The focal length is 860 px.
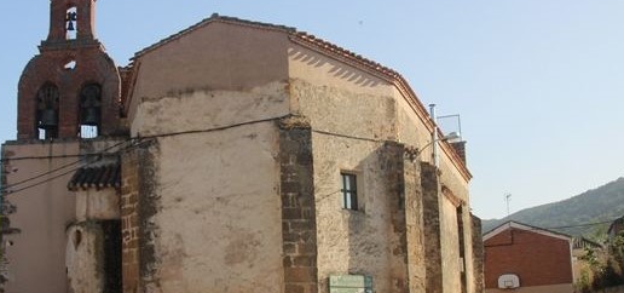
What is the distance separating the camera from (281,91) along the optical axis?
2109 centimetres

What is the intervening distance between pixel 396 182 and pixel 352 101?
7.88 ft

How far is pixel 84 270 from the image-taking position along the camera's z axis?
23.0m

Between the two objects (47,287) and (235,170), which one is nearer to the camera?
(235,170)

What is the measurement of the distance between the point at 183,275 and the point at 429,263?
8198 mm

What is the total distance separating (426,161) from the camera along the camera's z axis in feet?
90.2

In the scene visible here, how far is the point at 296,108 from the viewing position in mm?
21116

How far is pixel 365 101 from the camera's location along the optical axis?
898 inches

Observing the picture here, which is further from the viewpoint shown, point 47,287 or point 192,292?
point 47,287

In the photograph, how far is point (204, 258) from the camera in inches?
819

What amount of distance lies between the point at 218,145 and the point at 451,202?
46.0ft

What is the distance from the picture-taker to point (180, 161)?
21452 millimetres

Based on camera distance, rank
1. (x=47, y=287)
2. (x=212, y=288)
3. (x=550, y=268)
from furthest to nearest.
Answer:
(x=550, y=268) > (x=47, y=287) > (x=212, y=288)

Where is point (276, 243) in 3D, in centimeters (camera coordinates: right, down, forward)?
(-85, 230, 2038)

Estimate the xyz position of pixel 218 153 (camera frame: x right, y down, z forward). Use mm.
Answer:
(-2314, 163, 21224)

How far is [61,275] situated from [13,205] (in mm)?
2691

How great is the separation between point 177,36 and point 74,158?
259 inches

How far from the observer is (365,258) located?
21.7 meters

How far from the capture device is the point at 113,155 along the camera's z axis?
2568cm

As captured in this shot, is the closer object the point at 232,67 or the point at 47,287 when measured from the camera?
the point at 232,67

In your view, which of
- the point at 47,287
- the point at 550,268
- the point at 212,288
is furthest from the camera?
the point at 550,268

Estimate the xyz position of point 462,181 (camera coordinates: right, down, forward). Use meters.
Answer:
(6.72, 1.54, 38.87)

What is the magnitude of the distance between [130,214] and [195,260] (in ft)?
7.22
